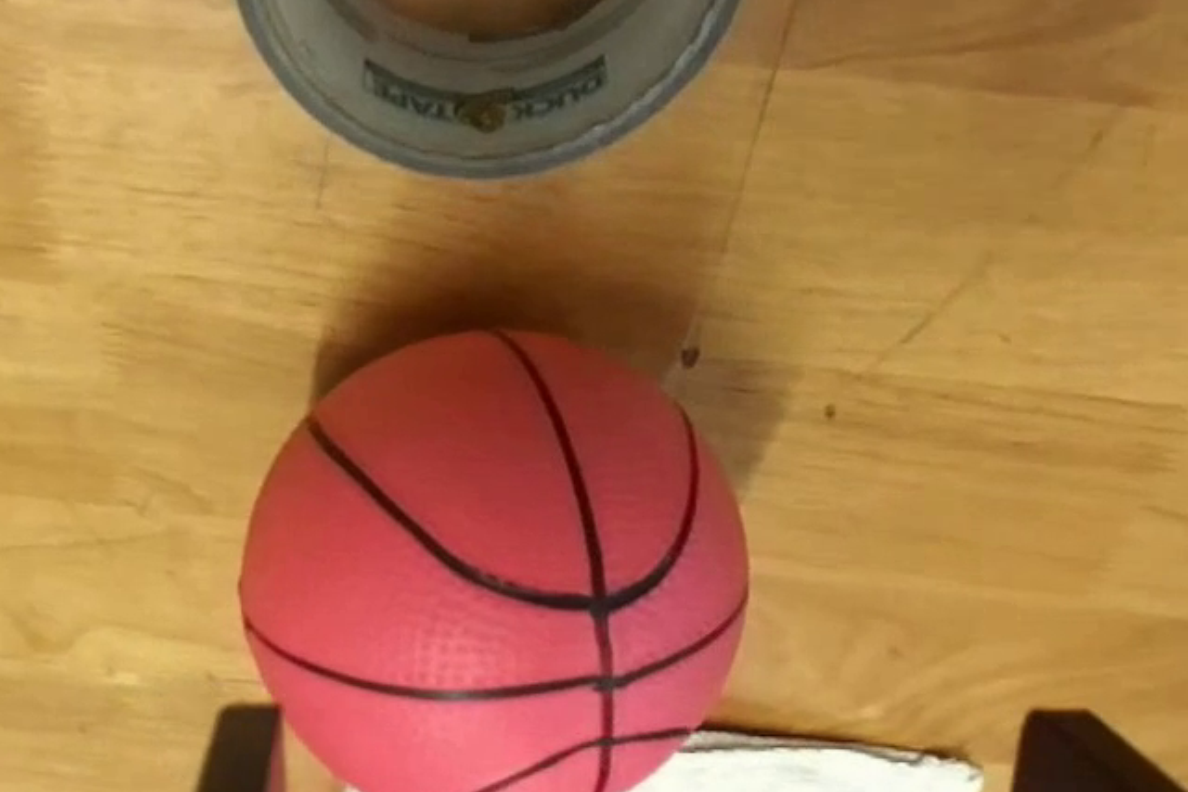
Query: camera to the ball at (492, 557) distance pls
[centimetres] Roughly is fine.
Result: ~27 cm
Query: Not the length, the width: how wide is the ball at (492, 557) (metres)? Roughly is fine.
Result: ~0.11 m
